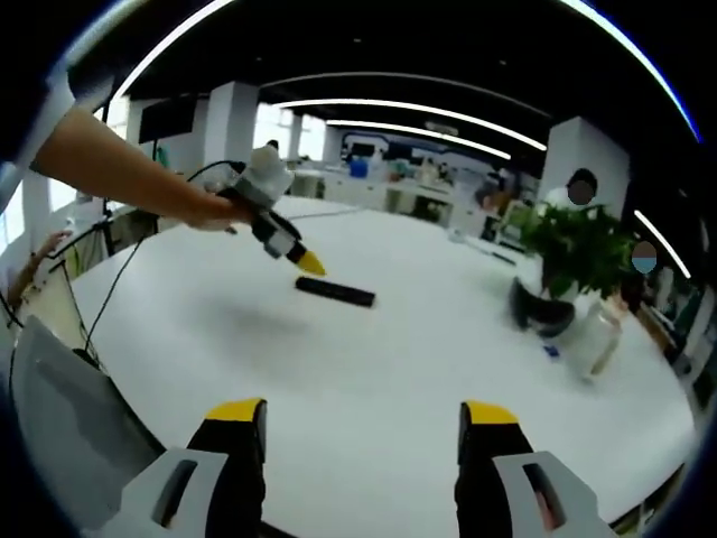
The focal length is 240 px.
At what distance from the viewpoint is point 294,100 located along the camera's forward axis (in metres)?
3.60

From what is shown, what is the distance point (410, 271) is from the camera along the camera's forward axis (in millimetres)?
573

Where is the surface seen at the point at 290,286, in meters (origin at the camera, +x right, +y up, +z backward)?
(-0.133, 0.004, -0.437)

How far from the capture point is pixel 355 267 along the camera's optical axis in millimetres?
548

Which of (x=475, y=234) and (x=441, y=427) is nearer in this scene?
(x=441, y=427)

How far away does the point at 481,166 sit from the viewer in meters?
3.92

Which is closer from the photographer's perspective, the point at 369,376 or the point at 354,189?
the point at 369,376

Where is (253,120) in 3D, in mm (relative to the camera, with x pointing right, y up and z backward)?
(-1888, 2974, -3092)

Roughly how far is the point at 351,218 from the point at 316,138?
5.10m

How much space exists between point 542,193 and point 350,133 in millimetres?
4208

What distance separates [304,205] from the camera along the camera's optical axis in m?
1.05

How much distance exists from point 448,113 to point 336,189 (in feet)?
9.94

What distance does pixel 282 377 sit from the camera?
26.2 centimetres

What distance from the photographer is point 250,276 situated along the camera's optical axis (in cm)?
44.7

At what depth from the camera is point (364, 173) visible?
3.17 m

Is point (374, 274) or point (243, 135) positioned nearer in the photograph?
point (374, 274)

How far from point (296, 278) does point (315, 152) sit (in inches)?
217.97
